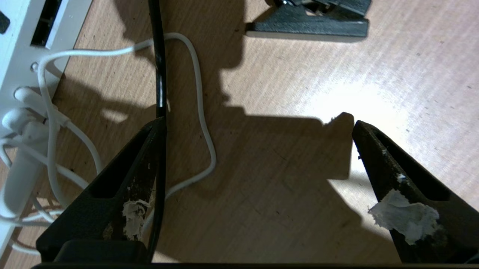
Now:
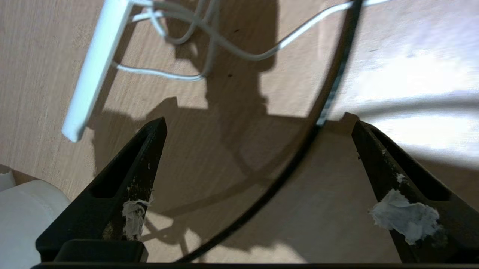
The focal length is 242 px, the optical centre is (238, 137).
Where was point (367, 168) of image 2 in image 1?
on the gripper
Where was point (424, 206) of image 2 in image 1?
on the gripper
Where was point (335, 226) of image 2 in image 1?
out of view
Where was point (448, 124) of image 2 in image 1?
out of view
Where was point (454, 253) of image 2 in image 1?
on the gripper
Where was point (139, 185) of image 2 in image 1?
on the gripper
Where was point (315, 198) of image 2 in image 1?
out of view
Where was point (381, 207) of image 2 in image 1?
on the gripper
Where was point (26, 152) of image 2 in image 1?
out of view
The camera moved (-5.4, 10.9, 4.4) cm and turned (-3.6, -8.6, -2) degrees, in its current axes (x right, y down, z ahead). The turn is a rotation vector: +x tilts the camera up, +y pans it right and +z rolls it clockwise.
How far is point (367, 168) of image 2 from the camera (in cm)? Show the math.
In image 1: it moves with the camera, so can't triangulate
Estimated depth ≈ 10.4 cm
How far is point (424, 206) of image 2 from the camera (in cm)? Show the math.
In image 1: it moves with the camera, so can't triangulate
Estimated depth ≈ 7.0 cm
